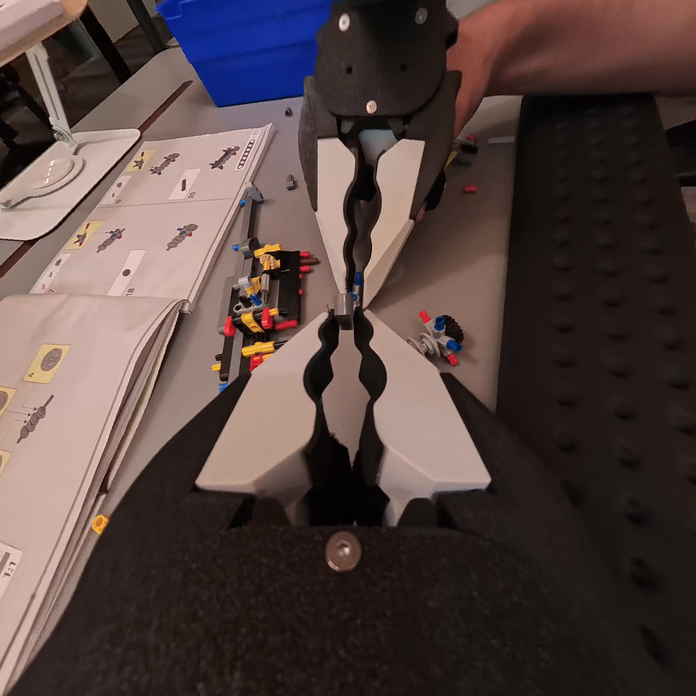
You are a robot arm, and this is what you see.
pixel column 138, row 210 z-depth: 324 mm
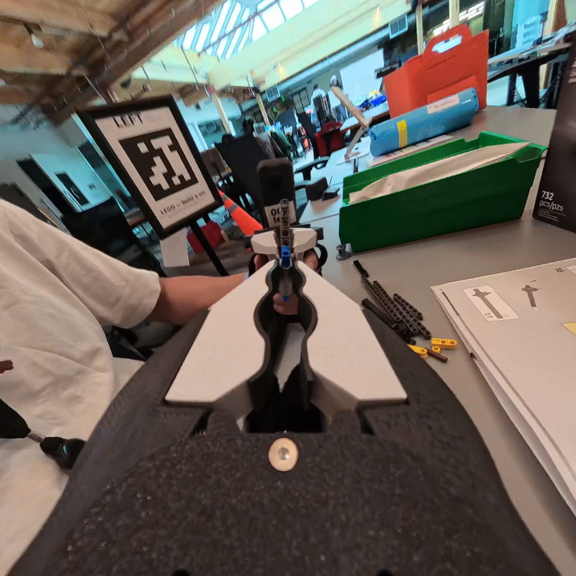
pixel column 60, row 264 z-depth: 337 mm
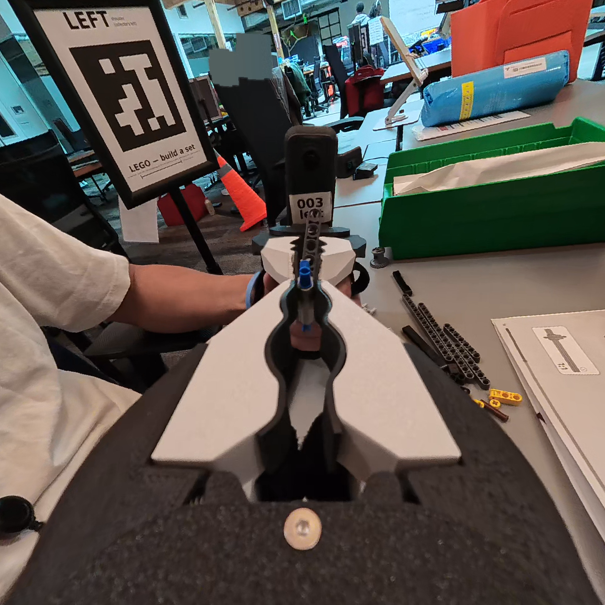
pixel column 237, row 428 z-depth: 69 mm
